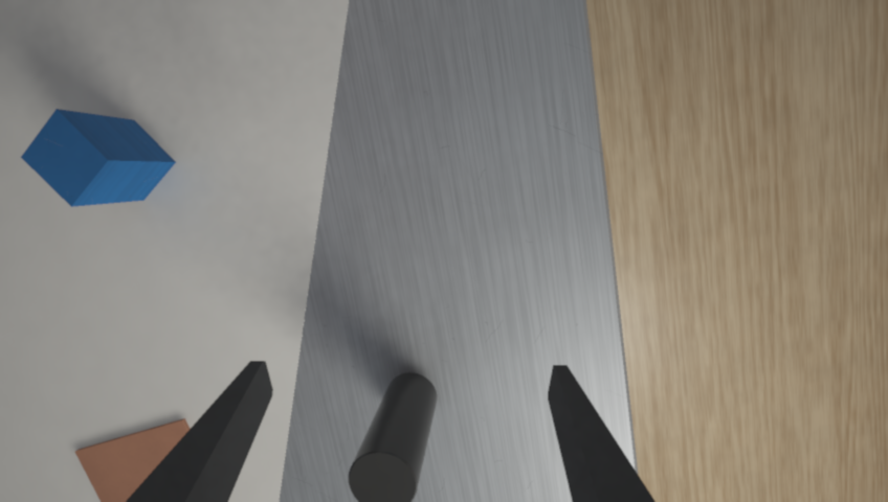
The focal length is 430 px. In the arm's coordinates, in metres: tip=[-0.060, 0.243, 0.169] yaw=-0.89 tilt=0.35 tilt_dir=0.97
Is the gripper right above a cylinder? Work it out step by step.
Cylinder: at (395, 442)
Where the gripper would land: (438, 302)
Gap right in the picture ≈ -0.011 m
Gap up in the picture ≈ -0.042 m
Picture right, in the arm's axes = (cos(yaw), sin(yaw)) = (cos(-0.89), sin(-0.89)) = (0.629, -0.777)
Picture up, in the arm's axes = (-sin(yaw), cos(yaw)) = (0.777, 0.629)
Move = gap right × picture right + gap up × picture up = -0.011 × (0.629, -0.777) + (-0.042) × (0.777, 0.629) = (-0.040, -0.018) m
Target = tip + move = (-0.060, 0.243) + (-0.040, -0.018) = (-0.100, 0.225) m
Length of the move = √((-0.040)² + (-0.018)²) = 0.044 m
Lined up (within 0.02 m)? 0.044 ≥ 0.02, so no
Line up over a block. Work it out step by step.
Block: at (96, 158)
Where the gripper would land: (438, 302)
Gap right in the picture ≈ -0.149 m
Gap up in the picture ≈ 0.072 m
Picture right, in the arm's axes = (cos(yaw), sin(yaw)) = (cos(-0.89), sin(-0.89)) = (0.629, -0.777)
Picture up, in the arm's axes = (-sin(yaw), cos(yaw)) = (0.777, 0.629)
Move = gap right × picture right + gap up × picture up = -0.149 × (0.629, -0.777) + 0.072 × (0.777, 0.629) = (-0.038, 0.161) m
Target = tip + move = (-0.060, 0.243) + (-0.038, 0.161) = (-0.098, 0.404) m
Length of the move = √((-0.038)² + 0.161²) = 0.165 m
Lined up to begin with (within 0.02 m)? 0.165 ≥ 0.02, so no
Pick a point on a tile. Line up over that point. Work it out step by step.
Tile: at (128, 459)
Where the gripper would land: (438, 302)
Gap right in the picture ≈ -0.193 m
Gap up in the picture ≈ -0.111 m
Picture right, in the arm's axes = (cos(yaw), sin(yaw)) = (cos(-0.89), sin(-0.89)) = (0.629, -0.777)
Picture up, in the arm's axes = (-sin(yaw), cos(yaw)) = (0.777, 0.629)
Move = gap right × picture right + gap up × picture up = -0.193 × (0.629, -0.777) + (-0.111) × (0.777, 0.629) = (-0.208, 0.080) m
Target = tip + move = (-0.060, 0.243) + (-0.208, 0.080) = (-0.268, 0.323) m
Length of the move = √((-0.208)² + 0.080²) = 0.223 m
Lined up to begin with (within 0.02 m)? 0.223 ≥ 0.02, so no
